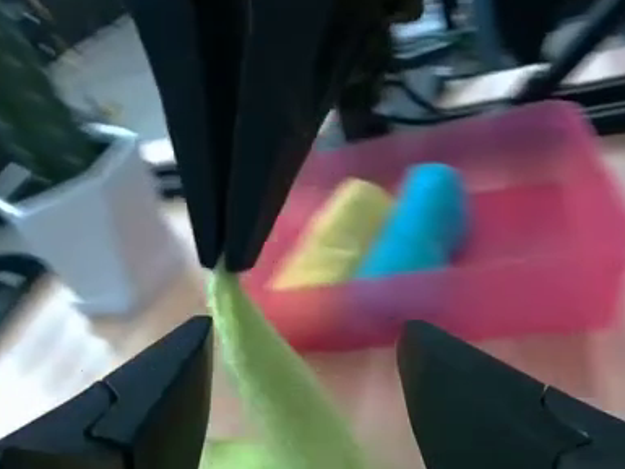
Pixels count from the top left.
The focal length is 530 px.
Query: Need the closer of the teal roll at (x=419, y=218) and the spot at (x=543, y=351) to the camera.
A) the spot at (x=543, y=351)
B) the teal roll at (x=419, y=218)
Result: A) the spot at (x=543, y=351)
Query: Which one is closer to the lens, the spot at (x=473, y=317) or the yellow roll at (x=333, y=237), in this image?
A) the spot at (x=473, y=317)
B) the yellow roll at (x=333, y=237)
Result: A) the spot at (x=473, y=317)
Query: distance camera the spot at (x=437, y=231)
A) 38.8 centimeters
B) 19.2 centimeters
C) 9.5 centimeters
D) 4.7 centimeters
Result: A) 38.8 centimeters
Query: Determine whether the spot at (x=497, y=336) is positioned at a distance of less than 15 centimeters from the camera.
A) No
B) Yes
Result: A) No
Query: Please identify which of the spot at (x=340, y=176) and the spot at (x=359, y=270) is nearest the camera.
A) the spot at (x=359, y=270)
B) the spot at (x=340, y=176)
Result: A) the spot at (x=359, y=270)
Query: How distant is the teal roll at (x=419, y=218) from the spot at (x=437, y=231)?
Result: 1.6 centimeters
